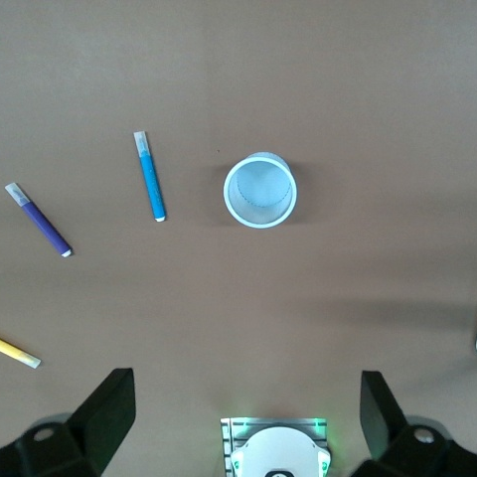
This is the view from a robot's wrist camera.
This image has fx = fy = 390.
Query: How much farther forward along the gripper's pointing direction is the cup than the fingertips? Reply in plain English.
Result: That'd be 16.3 inches.
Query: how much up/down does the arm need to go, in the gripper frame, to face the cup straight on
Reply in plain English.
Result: Jog 3.5 inches up.
